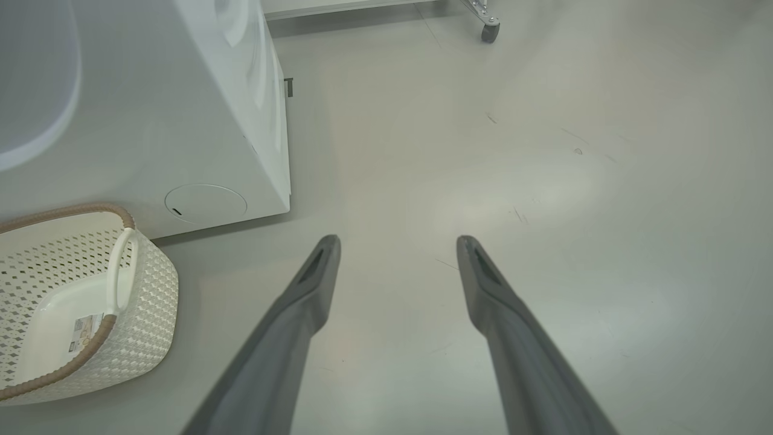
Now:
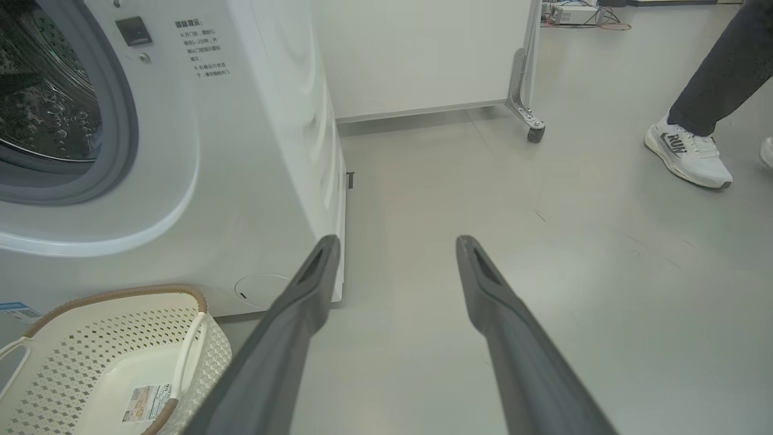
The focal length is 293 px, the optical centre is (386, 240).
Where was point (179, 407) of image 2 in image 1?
[119, 323]
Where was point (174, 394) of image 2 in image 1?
[110, 310]
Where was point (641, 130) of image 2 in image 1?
[597, 25]
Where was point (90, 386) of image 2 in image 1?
[25, 324]
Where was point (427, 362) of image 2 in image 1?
[380, 264]
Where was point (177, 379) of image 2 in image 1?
[110, 296]
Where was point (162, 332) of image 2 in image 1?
[93, 260]
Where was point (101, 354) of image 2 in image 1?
[29, 290]
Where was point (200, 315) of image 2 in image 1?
[127, 231]
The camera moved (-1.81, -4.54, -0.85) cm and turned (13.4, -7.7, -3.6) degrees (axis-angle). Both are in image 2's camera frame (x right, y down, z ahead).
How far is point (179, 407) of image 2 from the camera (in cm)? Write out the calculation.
Same point in image 1: (119, 323)
Lens distortion: too large to triangulate
Depth by eye ≈ 33.4 cm
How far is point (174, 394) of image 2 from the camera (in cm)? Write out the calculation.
Same point in image 1: (110, 310)
Lens distortion: too large to triangulate
Depth by eye ≈ 33.1 cm
